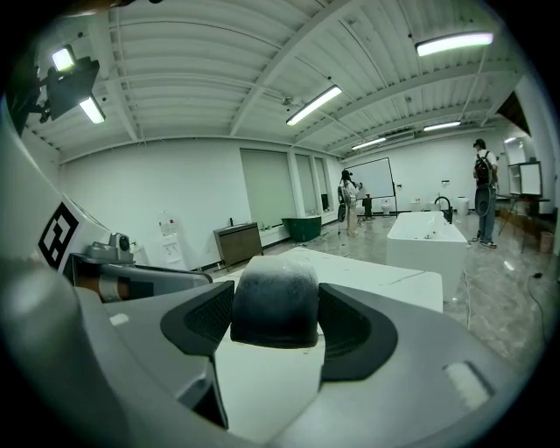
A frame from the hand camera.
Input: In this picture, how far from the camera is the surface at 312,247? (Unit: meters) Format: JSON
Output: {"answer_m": 2.73}
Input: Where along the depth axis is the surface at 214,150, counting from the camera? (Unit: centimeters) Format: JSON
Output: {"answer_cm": 250}
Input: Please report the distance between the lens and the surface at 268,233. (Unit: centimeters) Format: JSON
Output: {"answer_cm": 315}
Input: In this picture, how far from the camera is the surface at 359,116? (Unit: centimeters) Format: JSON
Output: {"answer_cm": 246}
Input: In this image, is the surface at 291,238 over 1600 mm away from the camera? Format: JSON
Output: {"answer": true}
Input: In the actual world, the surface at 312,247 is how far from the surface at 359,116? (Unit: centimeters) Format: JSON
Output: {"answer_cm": 339}
